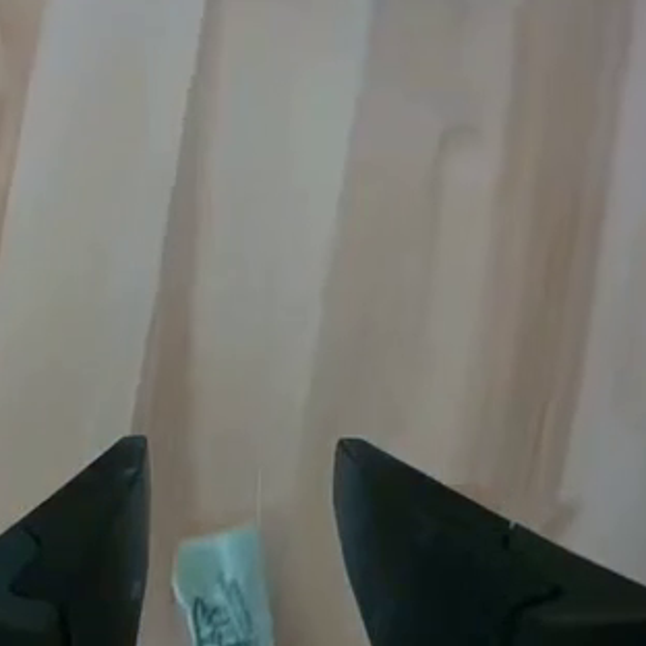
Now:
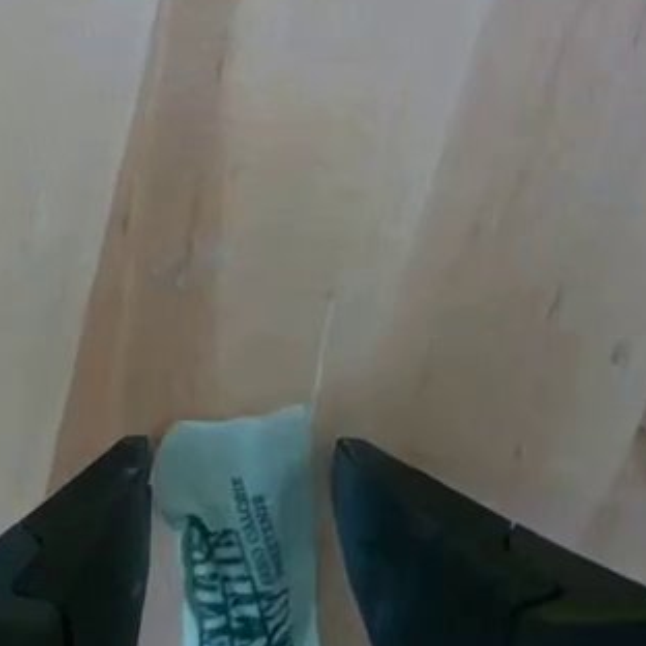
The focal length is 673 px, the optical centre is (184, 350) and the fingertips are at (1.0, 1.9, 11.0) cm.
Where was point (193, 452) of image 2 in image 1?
[192, 558]
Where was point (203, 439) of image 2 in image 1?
[197, 550]
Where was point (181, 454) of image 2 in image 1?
[185, 560]
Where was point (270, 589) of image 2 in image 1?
[247, 638]
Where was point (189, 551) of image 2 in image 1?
[196, 621]
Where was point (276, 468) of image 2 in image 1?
[243, 563]
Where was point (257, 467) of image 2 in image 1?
[231, 563]
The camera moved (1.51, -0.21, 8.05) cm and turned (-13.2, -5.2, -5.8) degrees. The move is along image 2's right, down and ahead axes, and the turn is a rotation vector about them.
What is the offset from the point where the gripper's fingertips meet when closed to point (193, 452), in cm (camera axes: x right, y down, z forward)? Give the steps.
In image 1: (192, 558)
Lens distortion: small
Corrected for the turn = (192, 558) rotated by (13.2, 5.2, 5.8) degrees = (239, 400)
Parallax in y = 400 − 452 = -52 px
Pixels from centre = 400 − 350 = 50 px
Depth = (focal length × move down − pixels from centre × move ahead) ÷ parallax = (673 × (-0.21) − 50 × 8.05) ÷ (-52) = (-141.33 − 402.5) ÷ (-52) = -543.83 ÷ (-52) = 10.5 cm
Right of the camera = (x − centre x) × depth ÷ focal length = (193 − 184) × 10.5 ÷ 673 = 0.1 cm
Down from the camera = (y − centre y) × depth ÷ focal length = (452 − 350) × 10.5 ÷ 673 = 1.6 cm
Offset = (right, down, depth) − fingertips = (0.1, 1.6, 10.5) − (1.0, 1.9, 11.0) = (-0.9, -0.3, -0.5) cm
Would closing now pinch that exact spot? yes
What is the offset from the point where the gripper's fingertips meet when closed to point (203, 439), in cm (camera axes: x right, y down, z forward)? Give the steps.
In image 1: (197, 550)
Lens distortion: small
Corrected for the turn = (197, 550) rotated by (13.2, 5.2, 5.8) degrees = (245, 393)
Parallax in y = 393 − 439 = -46 px
Pixels from centre = 393 − 350 = 43 px
Depth = (focal length × move down − pixels from centre × move ahead) ÷ parallax = (673 × (-0.21) − 43 × 8.05) ÷ (-46) = (-141.33 − 346.15) ÷ (-46) = -487.48 ÷ (-46) = 10.6 cm
Right of the camera = (x − centre x) × depth ÷ focal length = (203 − 184) × 10.6 ÷ 673 = 0.3 cm
Down from the camera = (y − centre y) × depth ÷ focal length = (439 − 350) × 10.6 ÷ 673 = 1.4 cm
Offset = (right, down, depth) − fingertips = (0.3, 1.4, 10.6) − (1.0, 1.9, 11.0) = (-0.7, -0.5, -0.4) cm
Would closing now pinch that exact spot? yes
